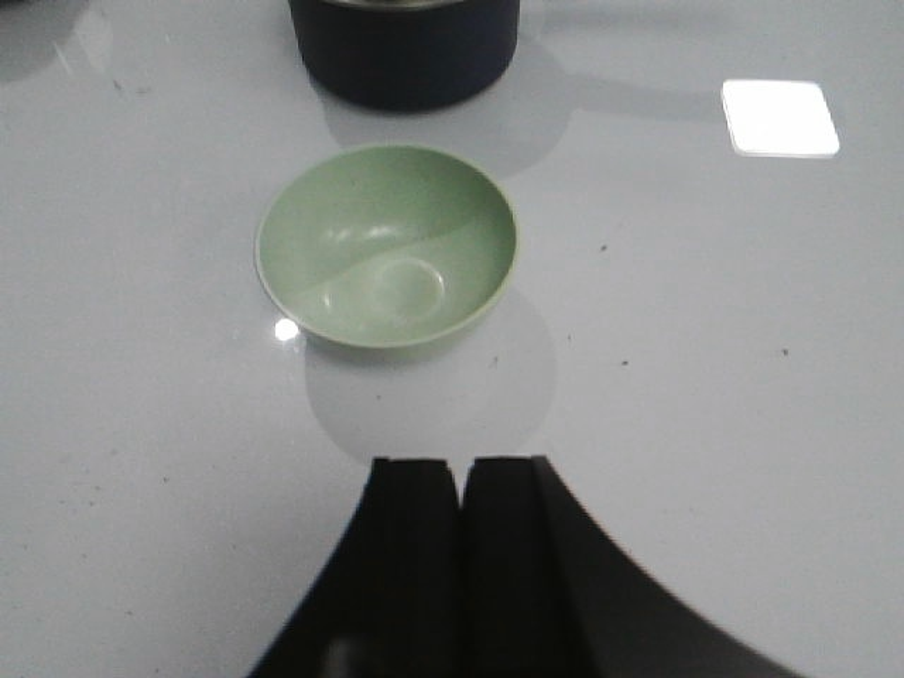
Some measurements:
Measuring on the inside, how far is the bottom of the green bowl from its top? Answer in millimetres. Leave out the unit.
54
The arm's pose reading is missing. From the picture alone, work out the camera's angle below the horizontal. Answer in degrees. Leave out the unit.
57
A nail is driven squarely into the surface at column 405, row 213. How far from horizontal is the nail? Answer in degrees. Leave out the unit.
25
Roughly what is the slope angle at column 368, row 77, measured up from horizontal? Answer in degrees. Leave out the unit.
85
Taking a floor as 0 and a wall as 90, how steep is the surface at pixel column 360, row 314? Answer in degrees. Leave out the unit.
17
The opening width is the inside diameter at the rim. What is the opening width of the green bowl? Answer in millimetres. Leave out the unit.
122
